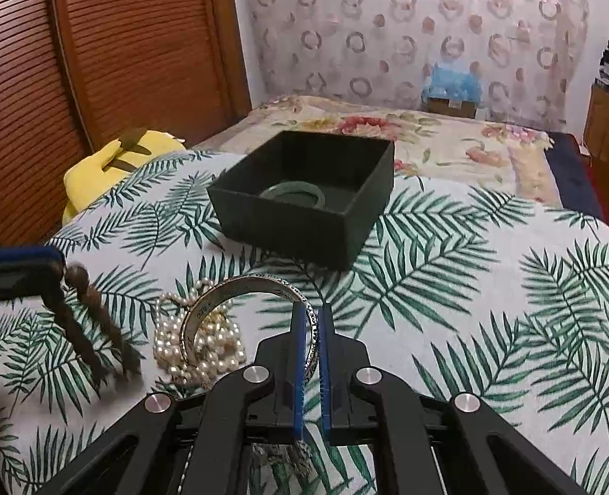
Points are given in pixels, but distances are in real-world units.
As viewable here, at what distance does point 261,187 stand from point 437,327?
0.717 ft

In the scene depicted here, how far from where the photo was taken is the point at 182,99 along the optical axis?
108.5cm

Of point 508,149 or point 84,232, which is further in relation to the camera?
point 508,149

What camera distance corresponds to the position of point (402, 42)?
1614 mm

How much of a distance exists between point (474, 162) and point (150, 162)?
0.930 m

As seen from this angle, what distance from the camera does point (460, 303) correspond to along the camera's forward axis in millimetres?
202

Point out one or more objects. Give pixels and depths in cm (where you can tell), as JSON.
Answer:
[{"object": "yellow plush", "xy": [119, 162], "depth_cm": 67.6}, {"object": "bed", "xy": [441, 141], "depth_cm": 102.8}, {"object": "green jade bangle", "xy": [293, 196]}, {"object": "silver bangle", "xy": [232, 300]}, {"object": "pearl necklace", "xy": [196, 351]}]

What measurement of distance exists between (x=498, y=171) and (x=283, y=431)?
1026mm

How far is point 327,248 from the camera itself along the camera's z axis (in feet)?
0.758

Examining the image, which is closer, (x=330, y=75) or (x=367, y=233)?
(x=367, y=233)

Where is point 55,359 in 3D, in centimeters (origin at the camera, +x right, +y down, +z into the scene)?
(-22.0, 10.1, 20.0)

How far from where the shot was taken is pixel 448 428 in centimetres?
6.3

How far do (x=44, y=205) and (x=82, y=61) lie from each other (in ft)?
1.475

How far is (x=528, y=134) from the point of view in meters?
1.016

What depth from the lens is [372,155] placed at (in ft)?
0.965

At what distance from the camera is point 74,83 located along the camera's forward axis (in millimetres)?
650

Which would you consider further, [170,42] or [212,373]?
[170,42]

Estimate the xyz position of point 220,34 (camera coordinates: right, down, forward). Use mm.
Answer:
(-384, -946, 1140)
